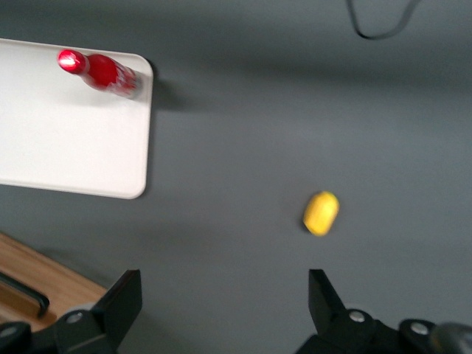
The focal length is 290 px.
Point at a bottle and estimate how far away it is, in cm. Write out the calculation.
Pixel: (104, 74)
Opposite edges: (91, 86), (106, 56)
Apparent size = √((106 - 91)² + (86 - 56)²) = 34 px
True size ≈ 4.8 cm
Distance from the camera = focal length × true size / apparent size = 290 × 4.8 / 34 = 40.9 cm
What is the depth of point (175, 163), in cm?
54.2
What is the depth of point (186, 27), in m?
0.504
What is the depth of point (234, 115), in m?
0.529
